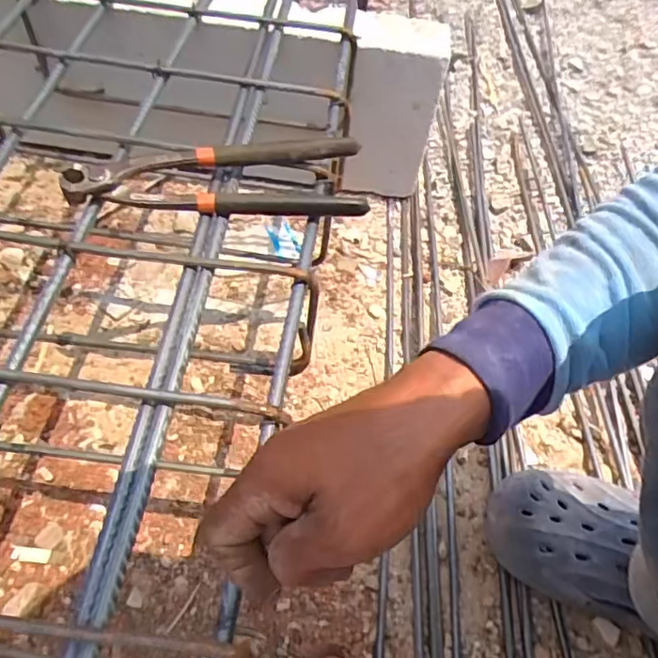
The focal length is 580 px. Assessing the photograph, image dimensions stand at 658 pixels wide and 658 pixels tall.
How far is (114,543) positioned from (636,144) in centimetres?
89.8

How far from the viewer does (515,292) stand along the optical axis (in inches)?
10.83

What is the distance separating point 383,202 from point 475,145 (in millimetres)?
196

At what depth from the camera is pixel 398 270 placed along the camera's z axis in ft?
2.30

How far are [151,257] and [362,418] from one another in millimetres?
228

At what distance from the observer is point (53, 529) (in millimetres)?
488

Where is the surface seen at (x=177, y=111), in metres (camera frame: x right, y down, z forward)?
(-0.181, -0.260, 0.695)

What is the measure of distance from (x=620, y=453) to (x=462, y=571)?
20.9 centimetres

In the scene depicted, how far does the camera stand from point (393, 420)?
0.24m

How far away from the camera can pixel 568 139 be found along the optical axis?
0.88 meters

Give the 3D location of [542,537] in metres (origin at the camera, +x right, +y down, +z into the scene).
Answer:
(0.169, 0.164, 0.460)

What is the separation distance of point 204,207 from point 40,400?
0.902 ft

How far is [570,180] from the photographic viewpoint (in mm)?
821

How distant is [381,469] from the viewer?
23.6 cm

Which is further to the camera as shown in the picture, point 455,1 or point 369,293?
point 455,1

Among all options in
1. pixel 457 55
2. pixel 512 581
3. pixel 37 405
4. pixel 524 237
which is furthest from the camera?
pixel 457 55

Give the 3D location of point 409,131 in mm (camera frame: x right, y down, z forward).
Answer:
(97, -239, 705)

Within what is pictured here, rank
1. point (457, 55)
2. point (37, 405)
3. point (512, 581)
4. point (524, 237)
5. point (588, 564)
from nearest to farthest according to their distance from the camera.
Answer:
point (588, 564), point (512, 581), point (37, 405), point (524, 237), point (457, 55)

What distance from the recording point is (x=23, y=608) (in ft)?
1.48

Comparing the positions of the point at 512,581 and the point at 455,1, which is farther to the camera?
the point at 455,1

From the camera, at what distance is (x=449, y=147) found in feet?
2.81

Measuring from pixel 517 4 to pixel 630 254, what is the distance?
3.568 feet

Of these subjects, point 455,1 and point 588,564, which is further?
point 455,1
